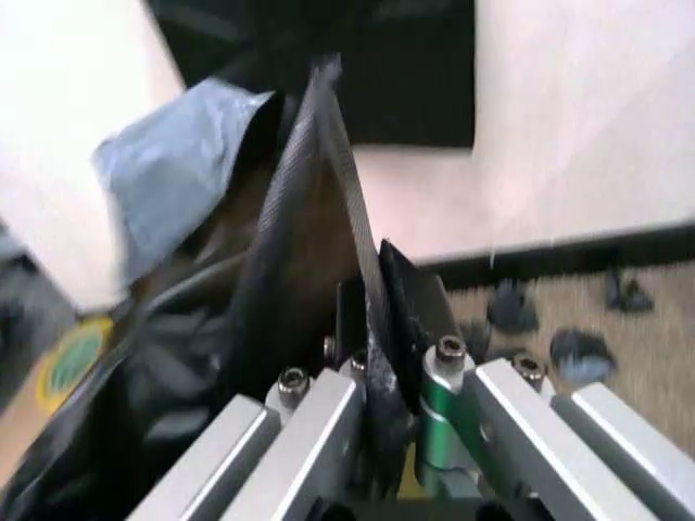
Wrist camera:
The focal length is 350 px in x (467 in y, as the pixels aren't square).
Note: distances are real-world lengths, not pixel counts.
> What is the Euclidean distance between pixel <452, 35> and pixel <566, 36>?
5.0 in
> Work out how far pixel <492, 261> is from the camera's viewpoint.
19.7 in
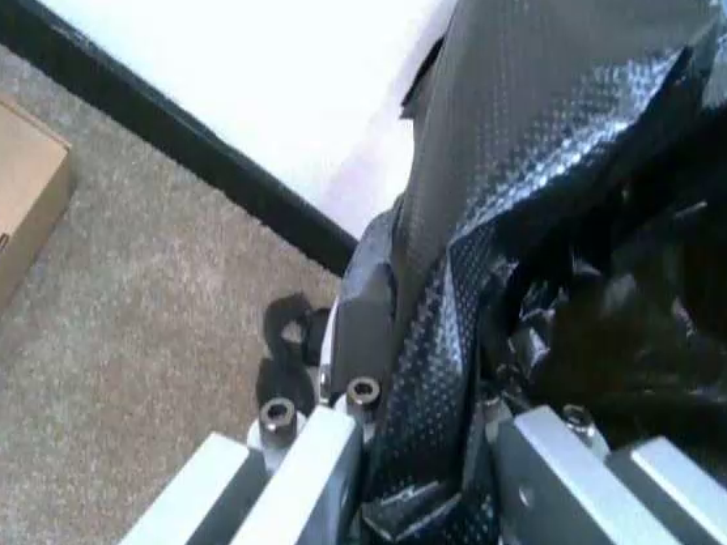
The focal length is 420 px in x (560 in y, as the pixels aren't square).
> What is the Euclidean distance between pixel <34, 429> and pixel <560, 501>?
13.6 in
> Work out how far pixel <34, 429> is from the camera's viewpoint.
11.3 in
